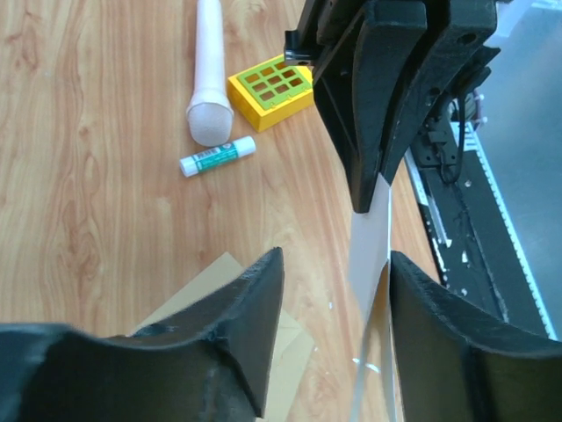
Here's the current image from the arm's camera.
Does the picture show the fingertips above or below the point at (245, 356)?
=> above
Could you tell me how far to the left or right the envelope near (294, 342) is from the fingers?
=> 0.042 meters to the left
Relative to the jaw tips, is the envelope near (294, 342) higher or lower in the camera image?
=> lower
